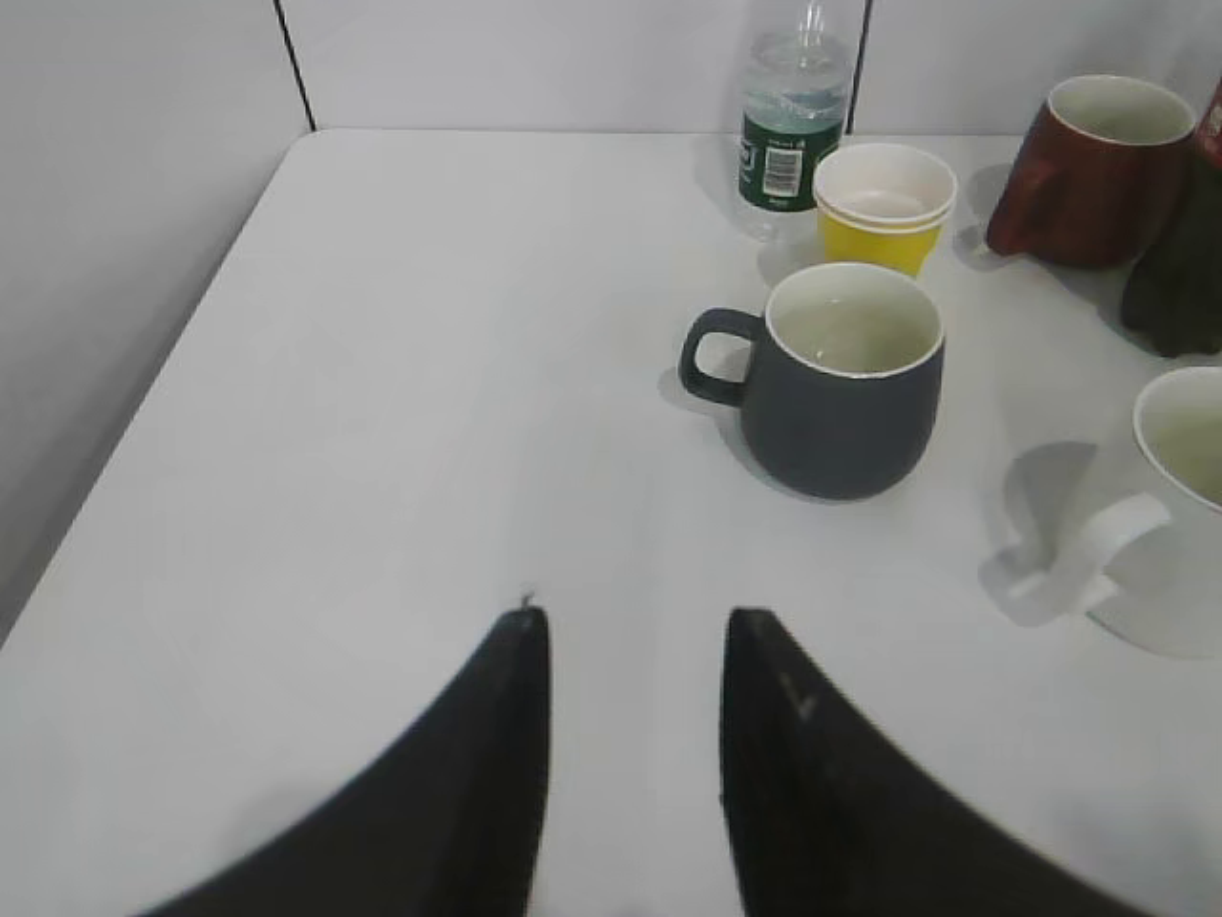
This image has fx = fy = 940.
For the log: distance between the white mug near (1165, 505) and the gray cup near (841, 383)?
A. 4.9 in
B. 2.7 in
A
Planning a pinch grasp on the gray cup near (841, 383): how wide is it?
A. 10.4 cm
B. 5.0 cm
A
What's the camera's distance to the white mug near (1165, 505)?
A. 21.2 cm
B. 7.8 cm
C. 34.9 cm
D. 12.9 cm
C
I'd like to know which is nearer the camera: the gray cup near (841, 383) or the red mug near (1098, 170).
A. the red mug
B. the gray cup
B
